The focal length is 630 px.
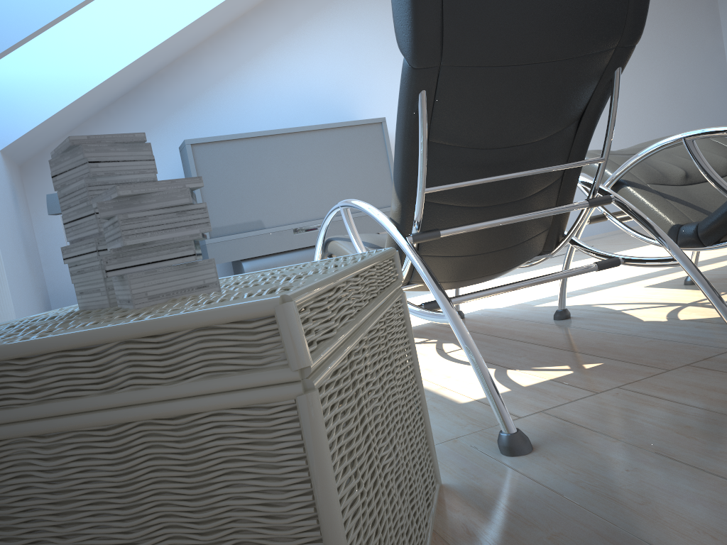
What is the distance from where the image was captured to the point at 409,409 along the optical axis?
1166mm

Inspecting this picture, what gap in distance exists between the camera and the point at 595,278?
3.81 m

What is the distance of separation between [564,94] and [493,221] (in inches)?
16.2

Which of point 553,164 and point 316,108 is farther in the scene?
point 316,108

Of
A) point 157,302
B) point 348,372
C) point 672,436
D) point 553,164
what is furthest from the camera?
point 553,164

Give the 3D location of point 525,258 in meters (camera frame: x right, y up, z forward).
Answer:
(0.57, 0.05, 2.23)

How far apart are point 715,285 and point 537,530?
2.28 meters

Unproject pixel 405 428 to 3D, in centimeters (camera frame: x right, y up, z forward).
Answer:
(7, -27, 107)

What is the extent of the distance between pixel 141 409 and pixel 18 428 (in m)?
0.14

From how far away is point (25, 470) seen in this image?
2.18 ft

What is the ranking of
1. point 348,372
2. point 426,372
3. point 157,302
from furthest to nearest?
1. point 426,372
2. point 157,302
3. point 348,372

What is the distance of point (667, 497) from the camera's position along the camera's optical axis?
3.62 ft

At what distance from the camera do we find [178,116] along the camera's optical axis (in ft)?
17.0

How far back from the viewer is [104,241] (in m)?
1.06

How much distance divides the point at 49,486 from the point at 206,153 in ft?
14.2

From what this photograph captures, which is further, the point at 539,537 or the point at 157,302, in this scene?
the point at 539,537

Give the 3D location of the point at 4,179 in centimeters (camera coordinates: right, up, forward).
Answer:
(-234, 60, 410)

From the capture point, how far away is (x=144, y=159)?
1.13 meters

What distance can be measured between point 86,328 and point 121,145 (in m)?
0.51

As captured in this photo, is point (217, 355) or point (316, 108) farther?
point (316, 108)

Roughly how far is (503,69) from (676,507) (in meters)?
1.12

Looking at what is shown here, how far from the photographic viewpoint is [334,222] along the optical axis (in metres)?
5.13

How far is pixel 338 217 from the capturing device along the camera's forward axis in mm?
5144
